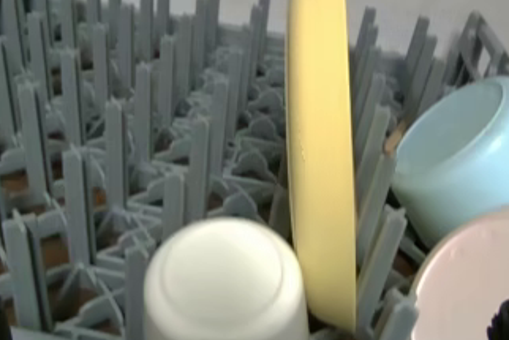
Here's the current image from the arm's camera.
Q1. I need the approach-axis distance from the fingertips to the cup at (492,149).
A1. In the gripper's forward direction, the gap from the tips to the cup at (492,149) measures 171 millimeters.

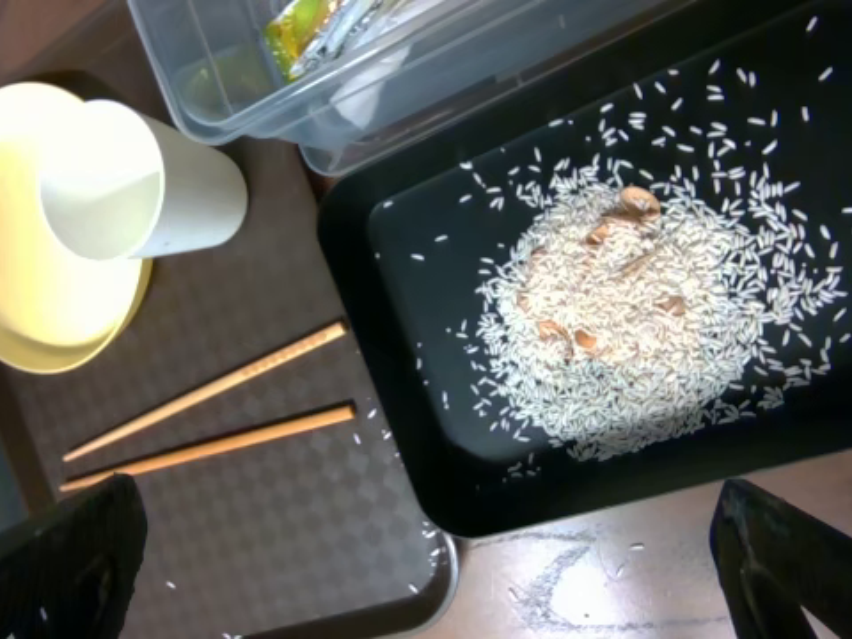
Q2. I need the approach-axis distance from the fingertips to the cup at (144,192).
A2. In the gripper's forward direction, the gap from the tips to the cup at (144,192) measures 225 millimeters.

